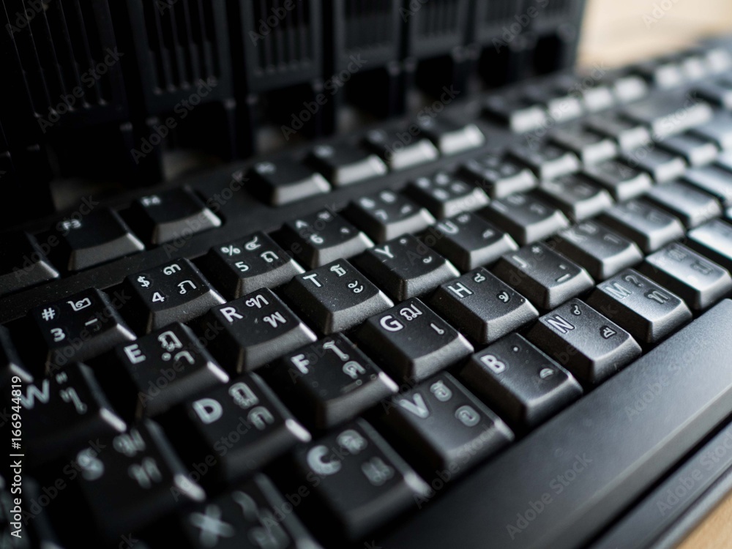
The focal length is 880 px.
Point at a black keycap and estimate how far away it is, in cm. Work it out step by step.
Position in the image: (233, 429)
Edge pixels: (169, 435), (304, 427)
Apparent size = sqrt((304 - 169)^2 + (435 - 427)^2) = 135 px
True size ≈ 2.0 cm
Depth = focal length * true size / apparent size = 880 * 2.0 / 135 = 13.0 cm
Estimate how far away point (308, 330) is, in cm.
14.8
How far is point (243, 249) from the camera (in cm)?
16.5
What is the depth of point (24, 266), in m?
0.15
